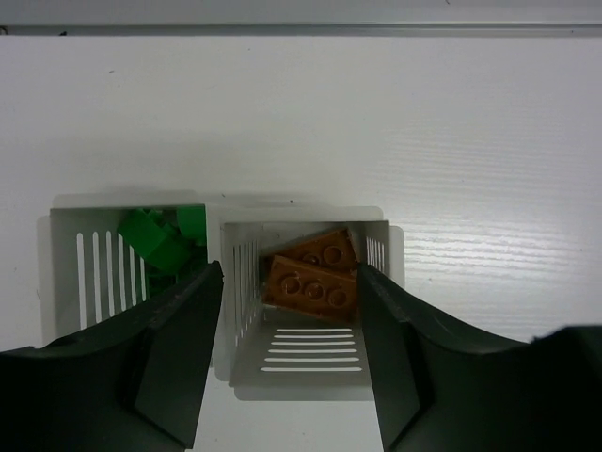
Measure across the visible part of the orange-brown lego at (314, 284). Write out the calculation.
Physical size ≈ 3.1 cm
Edge pixels: (307, 313), (319, 268)
Size in pixels = √((319 − 307)² + (313 − 268)²) = 47 px
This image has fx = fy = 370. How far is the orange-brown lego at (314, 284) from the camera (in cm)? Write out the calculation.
Depth = focal length × physical size ÷ size in pixels = 370 × 3.1 ÷ 47 = 24.4 cm
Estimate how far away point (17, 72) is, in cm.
27.3
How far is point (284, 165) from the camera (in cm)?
26.6
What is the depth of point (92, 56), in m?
0.271
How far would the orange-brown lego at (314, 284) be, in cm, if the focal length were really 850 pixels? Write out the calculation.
Depth = focal length × physical size ÷ size in pixels = 850 × 3.1 ÷ 47 = 56.1 cm
